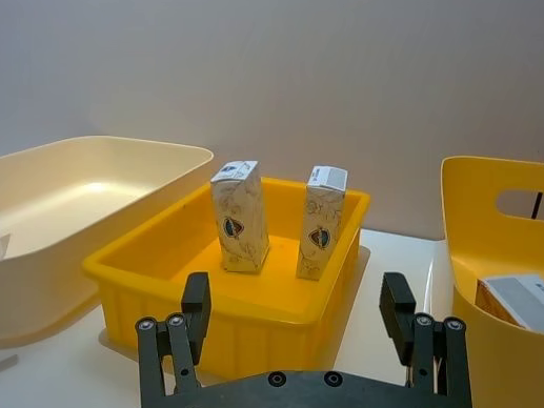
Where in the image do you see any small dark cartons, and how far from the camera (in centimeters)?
No small dark cartons in view.
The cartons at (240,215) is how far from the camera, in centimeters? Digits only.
39.0
